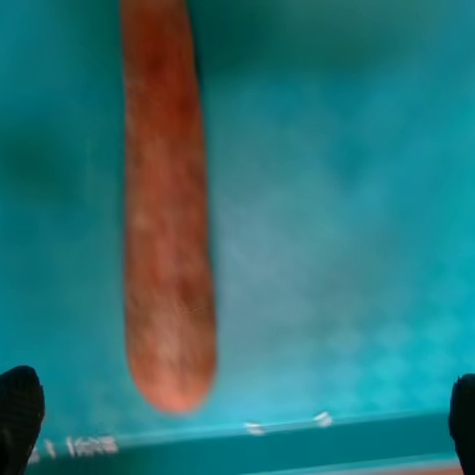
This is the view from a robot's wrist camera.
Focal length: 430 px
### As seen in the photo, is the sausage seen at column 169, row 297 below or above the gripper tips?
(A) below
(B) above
B

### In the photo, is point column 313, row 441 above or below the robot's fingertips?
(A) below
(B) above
A

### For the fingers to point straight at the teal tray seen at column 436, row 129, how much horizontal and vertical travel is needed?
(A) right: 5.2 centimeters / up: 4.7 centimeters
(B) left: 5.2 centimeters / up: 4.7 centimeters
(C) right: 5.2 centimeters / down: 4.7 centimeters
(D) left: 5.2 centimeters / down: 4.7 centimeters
A

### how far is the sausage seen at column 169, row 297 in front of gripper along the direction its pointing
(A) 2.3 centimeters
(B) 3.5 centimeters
A

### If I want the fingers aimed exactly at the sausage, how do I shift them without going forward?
left: 2.0 centimeters / up: 0.9 centimeters

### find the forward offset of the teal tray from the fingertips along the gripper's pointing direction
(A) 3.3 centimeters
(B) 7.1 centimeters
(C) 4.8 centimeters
C

